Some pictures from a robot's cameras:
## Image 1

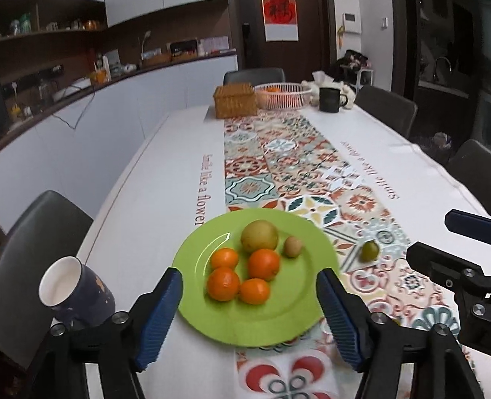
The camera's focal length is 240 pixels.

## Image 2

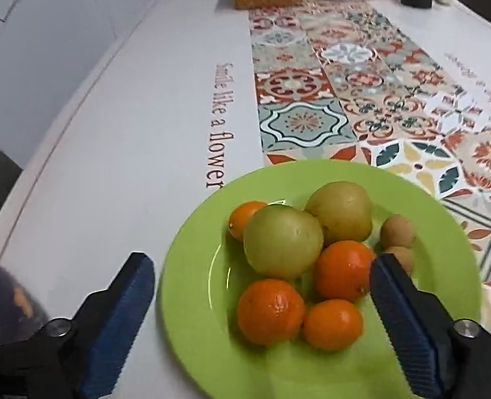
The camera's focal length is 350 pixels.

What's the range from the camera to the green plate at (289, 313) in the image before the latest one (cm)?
I'd say 23.7 centimetres.
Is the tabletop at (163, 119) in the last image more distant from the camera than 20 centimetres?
Yes
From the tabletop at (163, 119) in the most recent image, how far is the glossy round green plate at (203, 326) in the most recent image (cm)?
About 28.1 centimetres.
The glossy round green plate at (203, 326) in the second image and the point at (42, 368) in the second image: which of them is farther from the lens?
Farther: the glossy round green plate at (203, 326) in the second image
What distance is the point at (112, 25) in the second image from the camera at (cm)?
Around 164.0 centimetres.
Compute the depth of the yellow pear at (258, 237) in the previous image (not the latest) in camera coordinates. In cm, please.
Estimated at 29.6 centimetres.
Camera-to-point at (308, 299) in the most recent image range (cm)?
The depth is 22.7 centimetres.
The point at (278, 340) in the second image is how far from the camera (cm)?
19.1 centimetres.
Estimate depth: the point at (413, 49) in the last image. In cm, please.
About 50.5 centimetres from the camera.
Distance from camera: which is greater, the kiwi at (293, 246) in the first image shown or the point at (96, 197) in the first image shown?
It's the point at (96, 197) in the first image shown.
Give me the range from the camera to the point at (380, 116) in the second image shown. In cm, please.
I'd estimate 37.5 centimetres.
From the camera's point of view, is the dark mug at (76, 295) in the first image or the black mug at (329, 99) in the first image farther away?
I think the black mug.
